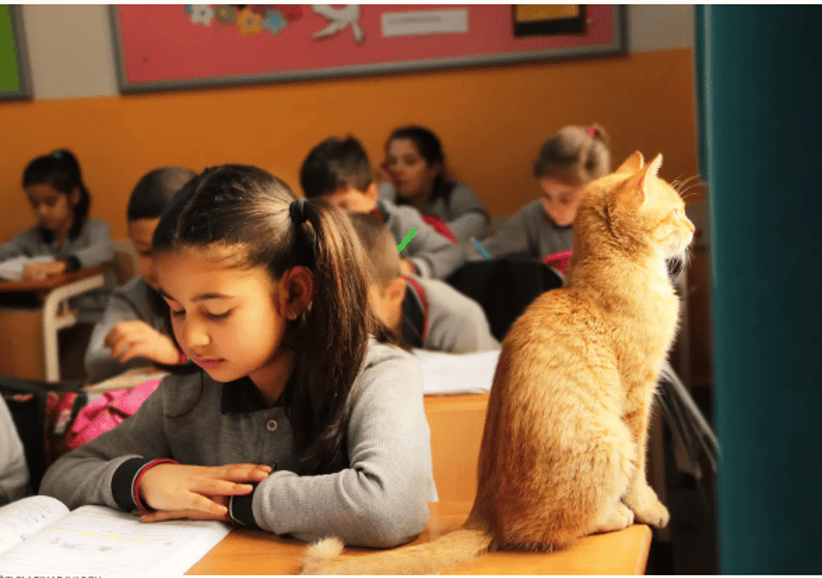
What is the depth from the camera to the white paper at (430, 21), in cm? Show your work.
Edges: (380, 25), (468, 20)
Physical size parallel to the image plane ≈ 38.6 cm
Apparent size = sqrt((468 - 380)^2 + (25 - 20)^2) = 88 px
Focal length ≈ 790 px
Depth = focal length * physical size / apparent size = 790 * 38.6 / 88 = 346.5 cm
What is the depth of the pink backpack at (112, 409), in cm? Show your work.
Edges: (66, 440), (160, 380)
Physical size parallel to the image plane ≈ 18.5 cm
Apparent size = sqrt((160 - 66)^2 + (440 - 380)^2) = 112 px
Depth = focal length * physical size / apparent size = 790 * 18.5 / 112 = 130.5 cm
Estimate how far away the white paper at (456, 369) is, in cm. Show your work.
Edges: (413, 354), (499, 354)
Physical size parallel to the image plane ≈ 16.4 cm
Apparent size = 499 - 413 = 86 px
Depth = focal length * physical size / apparent size = 790 * 16.4 / 86 = 150.7 cm
